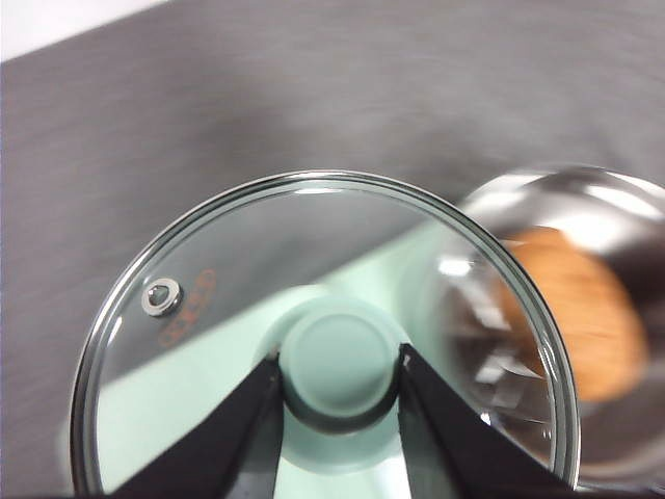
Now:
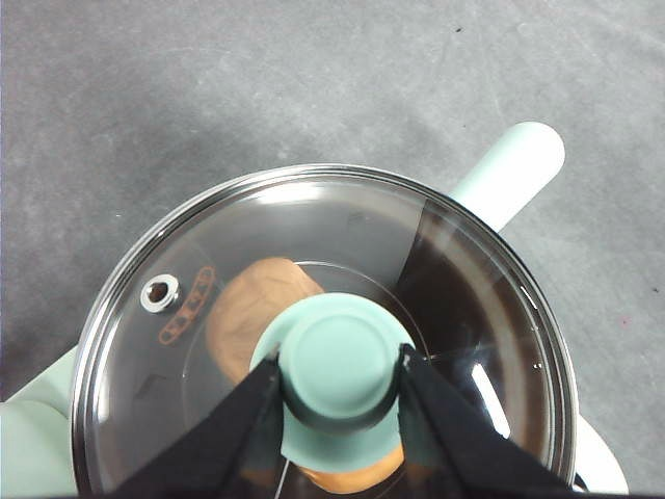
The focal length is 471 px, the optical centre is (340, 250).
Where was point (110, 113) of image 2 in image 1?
[366, 100]
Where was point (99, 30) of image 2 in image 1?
[364, 32]
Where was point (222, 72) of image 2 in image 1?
[455, 81]
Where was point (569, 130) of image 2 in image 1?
out of view
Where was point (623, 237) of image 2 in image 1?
out of view
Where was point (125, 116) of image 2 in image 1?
[376, 104]
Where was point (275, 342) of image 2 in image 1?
moved
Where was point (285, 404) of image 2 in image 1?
moved
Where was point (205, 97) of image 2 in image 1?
[438, 99]
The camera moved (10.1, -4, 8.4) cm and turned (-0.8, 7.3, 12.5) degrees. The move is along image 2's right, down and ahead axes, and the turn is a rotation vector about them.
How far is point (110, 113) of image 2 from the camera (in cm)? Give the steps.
Match in image 1: (366, 100)
Lens distortion: small
Corrected for the turn = (366, 100) rotated by (0.8, -7.3, -12.5) degrees = (272, 96)
Parallax in x = 272 - 110 = 162 px
Pixels from centre = 272 - 340 = -68 px
Depth = (focal length * move right - pixels from centre * move ahead) / parallax = (471 * 10.1 - (-68) * 8.4) / 162 = (4757.1 - (-571.2)) / 162 = 5328.3 / 162 = 32.9 cm
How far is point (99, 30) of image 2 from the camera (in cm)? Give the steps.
Match in image 1: (364, 32)
Lens distortion: small
Corrected for the turn = (364, 32) rotated by (0.8, -7.3, -12.5) degrees = (255, 29)
Parallax in x = 255 - 99 = 156 px
Pixels from centre = 255 - 340 = -85 px
Depth = (focal length * move right - pixels from centre * move ahead) / parallax = (471 * 10.1 - (-85) * 8.4) / 156 = (4757.1 - (-714)) / 156 = 5471.1 / 156 = 35.1 cm
